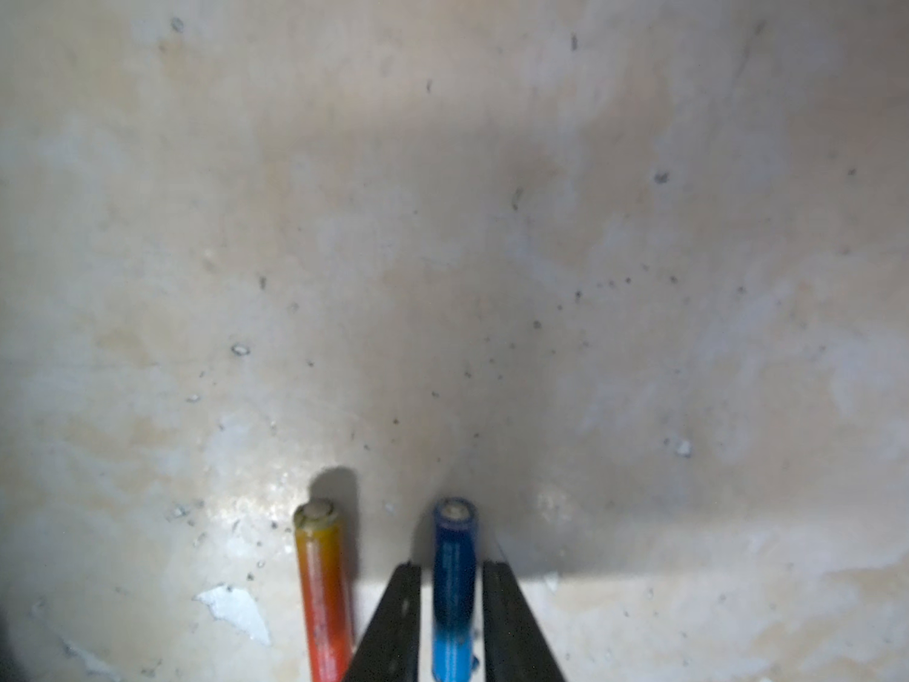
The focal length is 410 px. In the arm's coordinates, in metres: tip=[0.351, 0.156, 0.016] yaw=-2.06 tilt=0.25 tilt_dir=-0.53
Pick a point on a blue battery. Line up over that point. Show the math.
Blue battery: at (454, 592)
Where the gripper would land: (434, 590)
Gap right in the image: about 0.005 m
Gap up in the image: about 0.004 m
Image right, in the arm's axes = (cos(yaw), sin(yaw)) = (cos(-2.06), sin(-2.06)) = (-0.470, -0.883)
Image up, in the arm's axes = (-sin(yaw), cos(yaw)) = (0.883, -0.470)
Move = gap right * image right + gap up * image up = 0.005 * (-0.470, -0.883) + 0.004 * (0.883, -0.470) = (0.001, -0.006) m
Goal = tip + move = (0.351, 0.156) + (0.001, -0.006) = (0.352, 0.150) m
Distance to move = sqrt(0.001^2 + (-0.006)^2) = 0.006 m
Already lined up (within 0.02 m)? 0.006 < 0.02, so yes
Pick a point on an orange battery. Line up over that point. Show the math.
Orange battery: at (323, 598)
Where the gripper would land: (434, 590)
Gap right in the image: about -0.024 m
Gap up in the image: about 0.003 m
Image right, in the arm's axes = (cos(yaw), sin(yaw)) = (cos(-2.06), sin(-2.06)) = (-0.470, -0.883)
Image up, in the arm's axes = (-sin(yaw), cos(yaw)) = (0.883, -0.470)
Move = gap right * image right + gap up * image up = -0.024 * (-0.470, -0.883) + 0.003 * (0.883, -0.470) = (0.014, 0.020) m
Goal = tip + move = (0.351, 0.156) + (0.014, 0.020) = (0.365, 0.176) m
Distance to move = sqrt(0.014^2 + 0.020^2) = 0.024 m
Already lined up (within 0.02 m)? 0.024 >= 0.02, so no
